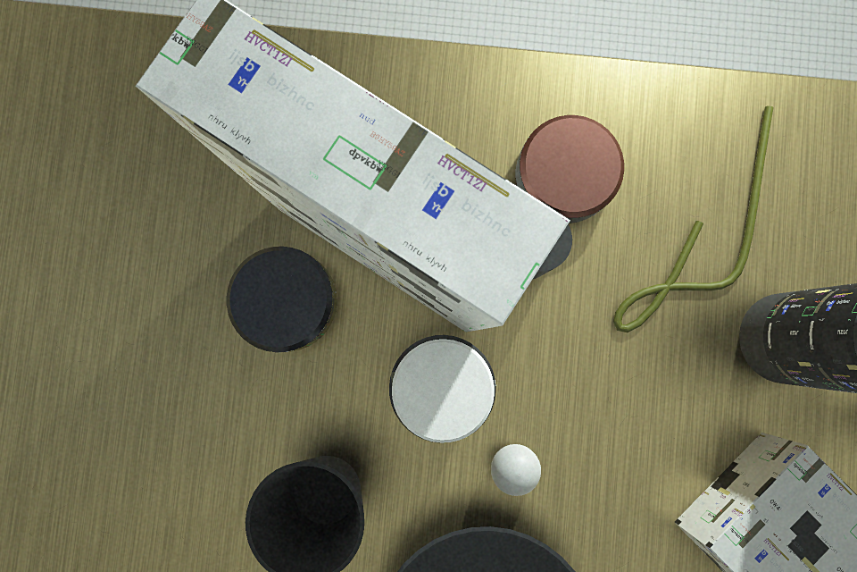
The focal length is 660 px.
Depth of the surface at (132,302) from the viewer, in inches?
Around 22.0 in.
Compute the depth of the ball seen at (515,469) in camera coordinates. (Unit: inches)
Around 20.0 in.
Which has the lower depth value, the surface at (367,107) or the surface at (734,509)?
The surface at (367,107).
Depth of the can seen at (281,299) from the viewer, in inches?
Around 20.6 in.
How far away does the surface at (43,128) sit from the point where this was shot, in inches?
Around 22.5 in.
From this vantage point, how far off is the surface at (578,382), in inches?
Around 21.8 in.
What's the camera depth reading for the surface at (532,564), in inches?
Around 20.7 in.
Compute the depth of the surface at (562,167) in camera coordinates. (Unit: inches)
Around 21.0 in.
